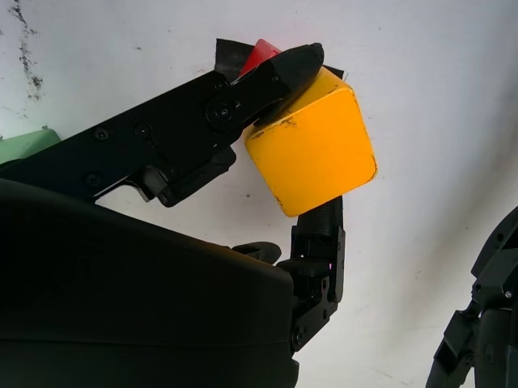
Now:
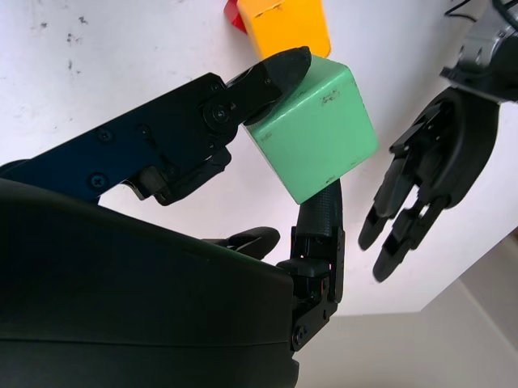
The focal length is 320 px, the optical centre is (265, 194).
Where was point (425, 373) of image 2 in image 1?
out of view
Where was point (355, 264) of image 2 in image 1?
[412, 377]
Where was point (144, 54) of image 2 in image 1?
hidden
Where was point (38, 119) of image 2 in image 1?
hidden
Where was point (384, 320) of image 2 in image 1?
out of view
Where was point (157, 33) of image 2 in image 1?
hidden
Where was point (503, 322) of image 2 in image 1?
out of view
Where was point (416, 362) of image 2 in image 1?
out of view
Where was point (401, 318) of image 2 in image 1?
out of view
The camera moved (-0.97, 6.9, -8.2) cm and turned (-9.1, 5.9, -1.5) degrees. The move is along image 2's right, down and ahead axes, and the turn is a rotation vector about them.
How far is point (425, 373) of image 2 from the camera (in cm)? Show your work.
Same point in image 1: out of view, so can't triangulate
Depth by eye ~ 80.6 cm
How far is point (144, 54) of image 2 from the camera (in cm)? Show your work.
Same point in image 1: hidden, so can't triangulate
Depth by eye ~ 29.2 cm
